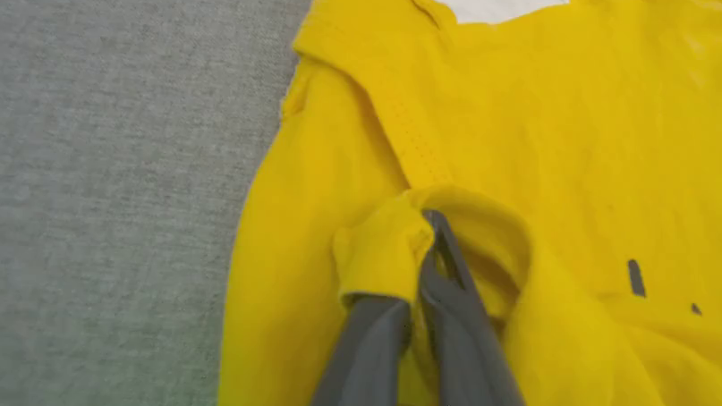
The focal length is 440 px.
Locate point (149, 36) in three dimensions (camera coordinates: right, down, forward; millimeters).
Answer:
(-61, -49, 130)

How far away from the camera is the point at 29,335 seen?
9.2cm

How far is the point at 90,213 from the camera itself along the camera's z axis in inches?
4.12

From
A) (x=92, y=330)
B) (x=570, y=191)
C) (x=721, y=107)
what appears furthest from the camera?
(x=721, y=107)

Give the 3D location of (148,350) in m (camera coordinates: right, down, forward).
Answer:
(-0.044, 0.030, 0.093)

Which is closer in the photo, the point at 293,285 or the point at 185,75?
the point at 293,285

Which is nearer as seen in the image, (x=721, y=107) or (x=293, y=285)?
(x=293, y=285)

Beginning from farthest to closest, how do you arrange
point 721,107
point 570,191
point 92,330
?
1. point 721,107
2. point 570,191
3. point 92,330

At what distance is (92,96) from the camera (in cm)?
11.9

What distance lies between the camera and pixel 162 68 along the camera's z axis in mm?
125

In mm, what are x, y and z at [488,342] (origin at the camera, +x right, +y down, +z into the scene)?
(21, 23, 70)

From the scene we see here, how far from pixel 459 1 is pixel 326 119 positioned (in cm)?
7.0

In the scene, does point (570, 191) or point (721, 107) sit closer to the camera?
point (570, 191)

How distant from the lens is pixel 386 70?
122mm

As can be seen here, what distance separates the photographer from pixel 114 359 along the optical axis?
0.301 feet

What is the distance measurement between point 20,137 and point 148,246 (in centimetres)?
4.5

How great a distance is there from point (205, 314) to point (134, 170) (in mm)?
41

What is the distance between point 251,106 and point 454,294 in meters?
0.078

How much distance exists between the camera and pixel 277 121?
121 mm

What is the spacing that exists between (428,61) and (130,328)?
104 mm

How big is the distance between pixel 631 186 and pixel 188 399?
0.127 m

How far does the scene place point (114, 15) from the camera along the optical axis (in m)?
0.133

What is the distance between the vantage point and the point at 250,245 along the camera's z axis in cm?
10.0
